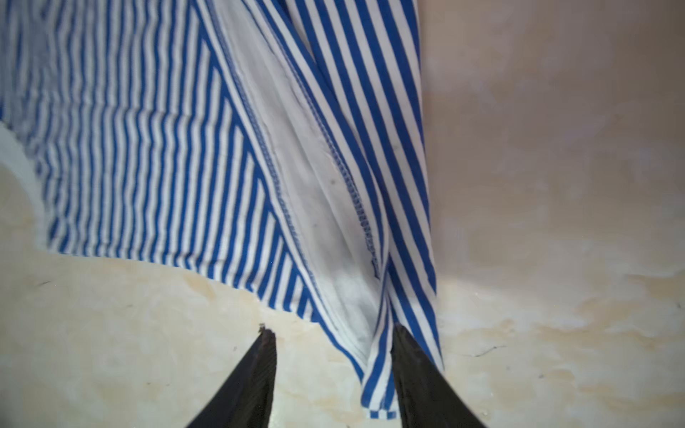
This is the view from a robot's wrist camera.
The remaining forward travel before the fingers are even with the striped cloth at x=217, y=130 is 87 millimetres.
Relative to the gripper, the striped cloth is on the left.
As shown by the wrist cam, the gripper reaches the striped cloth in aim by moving up.
